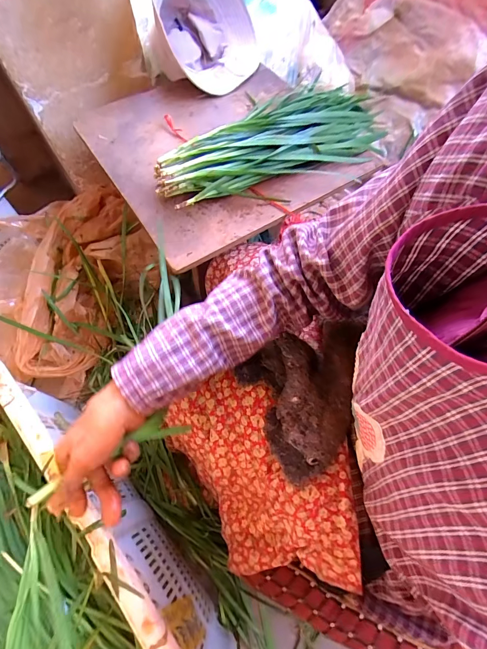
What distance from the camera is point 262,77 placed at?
2.404 feet

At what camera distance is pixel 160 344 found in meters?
0.305

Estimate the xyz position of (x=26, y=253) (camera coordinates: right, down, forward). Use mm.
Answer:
(-564, -185, 839)

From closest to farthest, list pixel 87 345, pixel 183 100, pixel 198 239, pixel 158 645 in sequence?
pixel 158 645 → pixel 198 239 → pixel 183 100 → pixel 87 345

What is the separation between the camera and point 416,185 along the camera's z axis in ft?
0.742

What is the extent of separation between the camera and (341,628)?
42.1 centimetres

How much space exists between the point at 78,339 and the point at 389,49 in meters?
1.240

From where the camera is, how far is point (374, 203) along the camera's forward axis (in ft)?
0.827

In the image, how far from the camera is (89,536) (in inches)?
14.64

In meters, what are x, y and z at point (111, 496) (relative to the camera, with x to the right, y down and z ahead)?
(-0.132, 0.172, 0.322)

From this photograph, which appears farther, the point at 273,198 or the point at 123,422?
the point at 273,198

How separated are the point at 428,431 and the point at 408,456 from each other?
0.026 m

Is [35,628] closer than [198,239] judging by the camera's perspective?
Yes

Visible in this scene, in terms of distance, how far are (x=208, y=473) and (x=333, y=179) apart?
537 millimetres

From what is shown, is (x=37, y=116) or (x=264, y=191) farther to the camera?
(x=37, y=116)

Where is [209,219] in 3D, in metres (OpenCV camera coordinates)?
(-0.057, -0.174, 0.533)

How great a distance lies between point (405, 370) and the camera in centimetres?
18.6

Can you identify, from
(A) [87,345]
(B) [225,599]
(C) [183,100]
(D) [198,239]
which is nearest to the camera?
(D) [198,239]

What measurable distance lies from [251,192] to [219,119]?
0.273 metres

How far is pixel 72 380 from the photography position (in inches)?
32.40

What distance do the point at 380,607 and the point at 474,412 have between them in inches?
12.13

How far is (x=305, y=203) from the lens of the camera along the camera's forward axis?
55.2cm

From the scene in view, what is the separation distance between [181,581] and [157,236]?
551 mm
